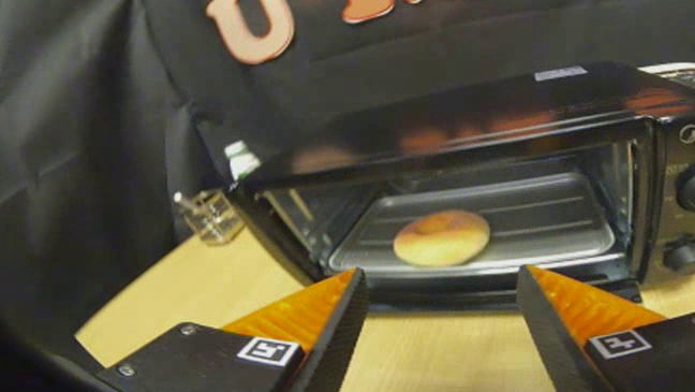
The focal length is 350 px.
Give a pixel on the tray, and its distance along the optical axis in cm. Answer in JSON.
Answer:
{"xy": [536, 223], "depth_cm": 24.7}

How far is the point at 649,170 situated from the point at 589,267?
3.82 inches

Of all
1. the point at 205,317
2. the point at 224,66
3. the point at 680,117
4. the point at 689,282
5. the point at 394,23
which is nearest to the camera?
the point at 680,117

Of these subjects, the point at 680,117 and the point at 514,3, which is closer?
the point at 680,117

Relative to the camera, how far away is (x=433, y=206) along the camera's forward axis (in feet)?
1.11

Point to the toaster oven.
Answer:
[493, 180]

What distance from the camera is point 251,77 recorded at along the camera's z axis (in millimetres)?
842

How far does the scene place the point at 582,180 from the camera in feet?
0.85

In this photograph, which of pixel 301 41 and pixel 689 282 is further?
pixel 301 41

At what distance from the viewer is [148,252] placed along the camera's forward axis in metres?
0.91

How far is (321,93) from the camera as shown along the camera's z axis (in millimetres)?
778

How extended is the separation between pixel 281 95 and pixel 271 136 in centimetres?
14.5

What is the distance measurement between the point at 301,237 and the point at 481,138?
19.5 cm

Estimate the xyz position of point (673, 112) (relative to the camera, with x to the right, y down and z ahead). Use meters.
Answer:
(0.149, -0.041, 0.106)

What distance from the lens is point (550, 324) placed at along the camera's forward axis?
0.09 metres

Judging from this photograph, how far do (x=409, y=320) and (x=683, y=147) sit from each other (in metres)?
0.26

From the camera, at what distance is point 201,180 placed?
1031 millimetres

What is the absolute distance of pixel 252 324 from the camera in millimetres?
108

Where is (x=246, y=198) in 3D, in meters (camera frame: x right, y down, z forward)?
(-0.080, 0.004, 0.267)
